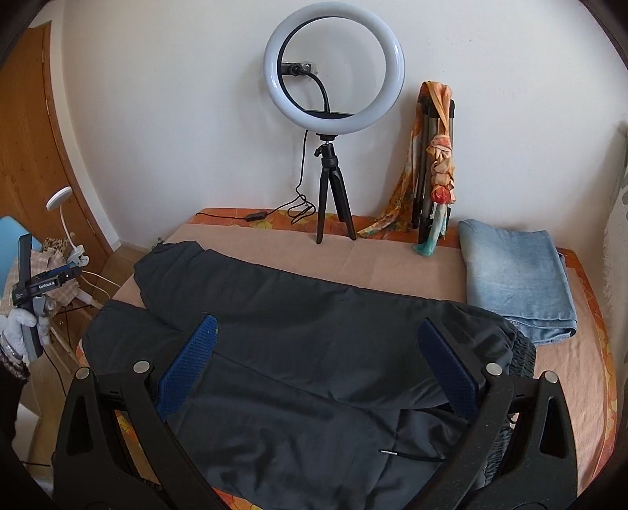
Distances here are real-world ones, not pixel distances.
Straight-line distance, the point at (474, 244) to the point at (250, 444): 50.6 centimetres.
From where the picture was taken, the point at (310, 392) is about 27.4 centimetres away.
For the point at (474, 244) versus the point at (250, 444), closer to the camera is the point at (250, 444).
